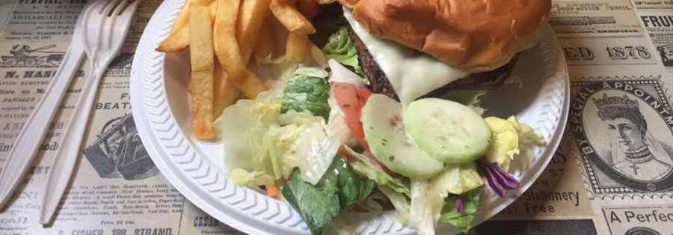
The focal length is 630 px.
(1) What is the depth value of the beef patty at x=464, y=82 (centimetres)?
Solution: 37.2cm
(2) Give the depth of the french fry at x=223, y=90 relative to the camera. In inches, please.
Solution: 14.9in
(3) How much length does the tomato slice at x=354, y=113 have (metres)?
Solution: 0.058m
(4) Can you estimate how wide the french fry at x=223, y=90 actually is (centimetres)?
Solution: 1.4cm
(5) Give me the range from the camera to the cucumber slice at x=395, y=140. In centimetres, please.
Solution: 32.5cm
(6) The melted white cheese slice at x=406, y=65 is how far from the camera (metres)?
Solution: 0.362m
